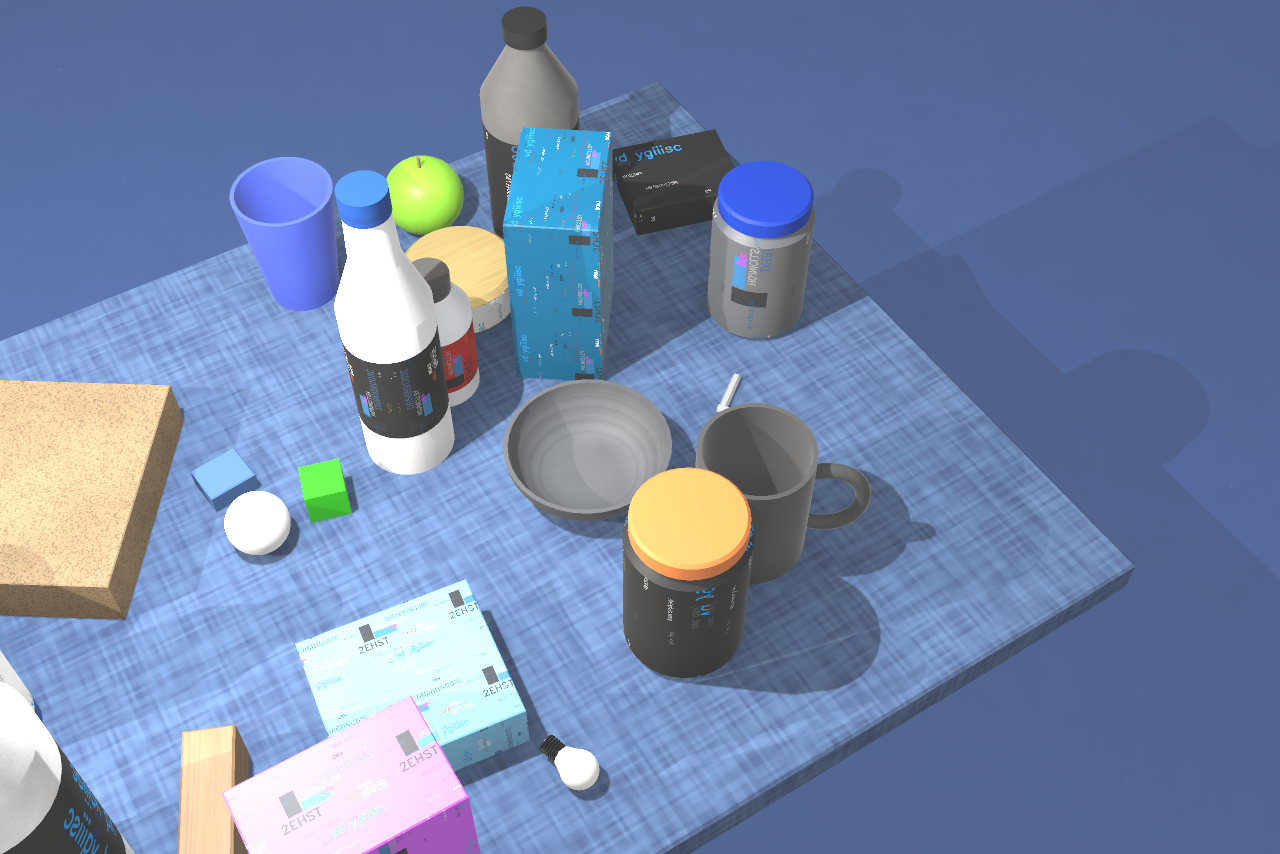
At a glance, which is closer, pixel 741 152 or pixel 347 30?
pixel 741 152

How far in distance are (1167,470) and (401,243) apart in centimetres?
105.9

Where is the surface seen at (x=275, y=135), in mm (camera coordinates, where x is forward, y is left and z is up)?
(2106, 536, 428)

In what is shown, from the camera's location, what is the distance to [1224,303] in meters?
1.911

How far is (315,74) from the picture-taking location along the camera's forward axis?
2.194 metres

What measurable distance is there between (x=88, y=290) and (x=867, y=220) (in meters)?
1.063

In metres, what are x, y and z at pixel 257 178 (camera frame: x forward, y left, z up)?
(1.019, 0.272, 0.177)

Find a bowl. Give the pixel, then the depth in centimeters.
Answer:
(586,448), 97.7 centimeters

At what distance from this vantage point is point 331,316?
105.5 centimetres

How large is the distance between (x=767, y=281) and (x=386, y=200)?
298mm

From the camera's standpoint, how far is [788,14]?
2.294 meters

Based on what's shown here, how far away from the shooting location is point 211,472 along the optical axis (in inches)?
37.32

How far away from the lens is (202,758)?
79.7 centimetres

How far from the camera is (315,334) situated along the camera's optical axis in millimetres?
1044

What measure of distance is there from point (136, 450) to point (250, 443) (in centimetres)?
8.0

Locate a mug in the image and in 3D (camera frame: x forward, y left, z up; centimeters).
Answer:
(774, 466), at (92.7, -8.7, -2.6)

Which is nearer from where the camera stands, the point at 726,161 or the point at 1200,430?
the point at 726,161

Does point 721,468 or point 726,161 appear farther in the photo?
point 726,161

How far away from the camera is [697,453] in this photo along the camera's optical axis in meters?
0.863
